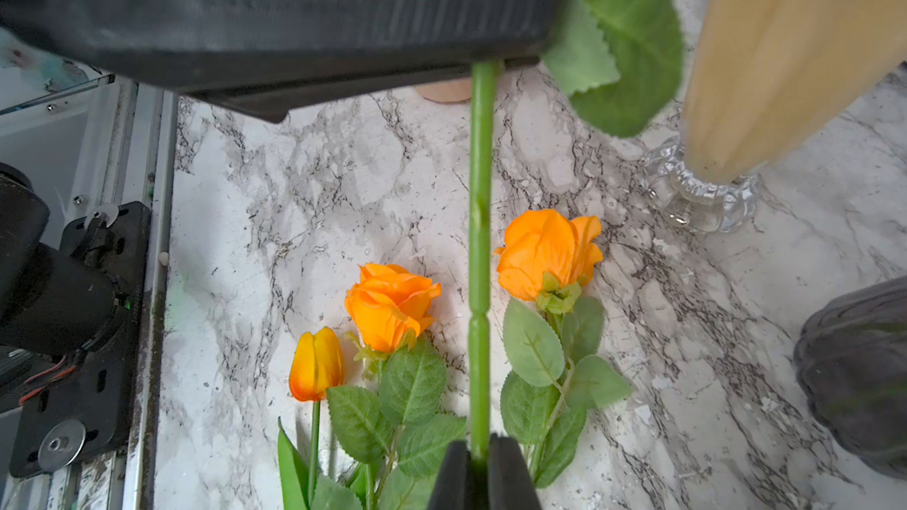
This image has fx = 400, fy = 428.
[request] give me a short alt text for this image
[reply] Wrist camera view of a gripper holding a green stem above a marbled table with orange artificial-looking flowers.
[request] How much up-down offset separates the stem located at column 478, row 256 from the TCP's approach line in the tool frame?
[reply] up 49 mm
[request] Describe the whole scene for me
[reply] A gripper at the bottom of the frame holds a green stem upright over a white and grey marbled surface. Two orange roses and an orange-yellow tulip lie on the surface, with a tan vase-like object on a clear base and a dark ribbed container to the right. Metal rails and black robot hardware run along the left side.
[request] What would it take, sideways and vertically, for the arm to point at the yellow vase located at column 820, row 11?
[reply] right 142 mm, up 94 mm
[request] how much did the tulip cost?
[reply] Can't tell its price from a photo.
